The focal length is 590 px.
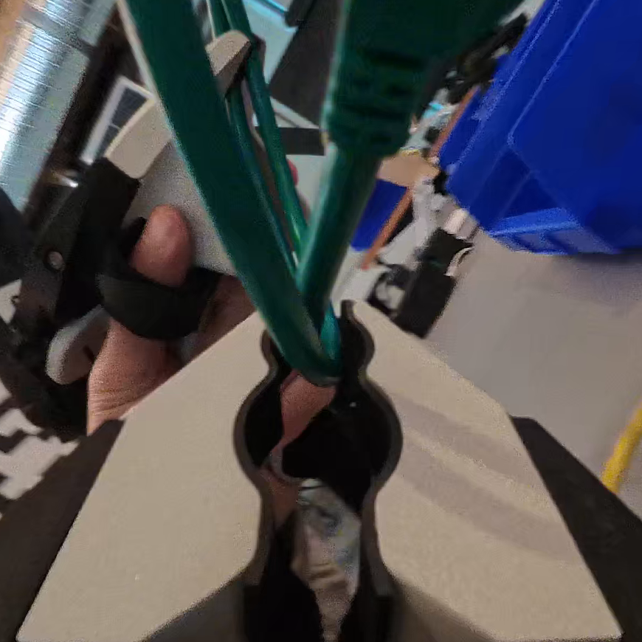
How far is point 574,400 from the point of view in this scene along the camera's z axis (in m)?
0.300

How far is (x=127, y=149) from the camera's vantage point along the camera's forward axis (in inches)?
7.47

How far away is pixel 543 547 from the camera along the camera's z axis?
71 mm

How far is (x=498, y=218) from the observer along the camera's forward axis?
481mm

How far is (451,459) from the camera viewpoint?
8.5 cm

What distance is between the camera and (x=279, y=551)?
0.208m

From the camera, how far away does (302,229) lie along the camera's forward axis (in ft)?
0.605

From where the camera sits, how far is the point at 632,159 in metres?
0.281

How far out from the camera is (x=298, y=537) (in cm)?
22.1
